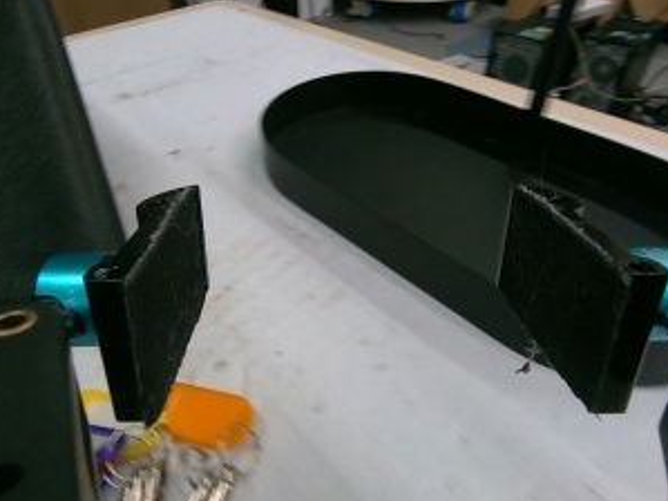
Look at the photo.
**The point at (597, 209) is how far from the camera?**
It's roughly 0.291 m from the lens.

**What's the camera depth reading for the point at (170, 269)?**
It's 0.088 m away.

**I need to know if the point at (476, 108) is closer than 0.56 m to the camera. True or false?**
true

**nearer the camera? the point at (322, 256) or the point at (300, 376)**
That would be the point at (300, 376).

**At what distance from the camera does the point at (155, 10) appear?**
Roughly 1.801 m.

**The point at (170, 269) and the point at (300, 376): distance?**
Around 0.126 m.

